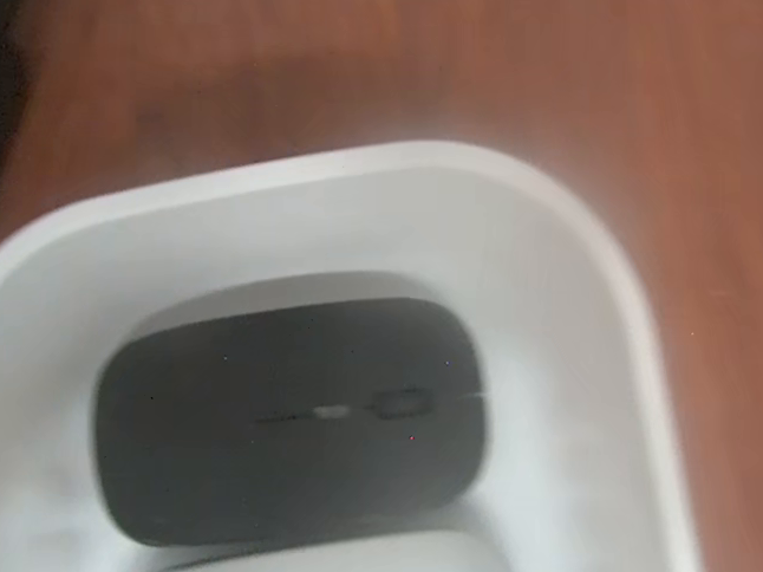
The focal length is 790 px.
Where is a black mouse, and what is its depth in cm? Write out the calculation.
Position in the image: (294, 422)
Endpoints: (94, 447), (484, 403)
Size in the image = √((484 - 94)² + (447 - 403)²) = 392 px
True size ≈ 10.8 cm
Distance = focal length · true size / size in the image = 790 · 10.8 / 392 = 21.8 cm
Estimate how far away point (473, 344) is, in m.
0.224
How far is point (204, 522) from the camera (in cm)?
21.4
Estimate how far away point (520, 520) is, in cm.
22.8
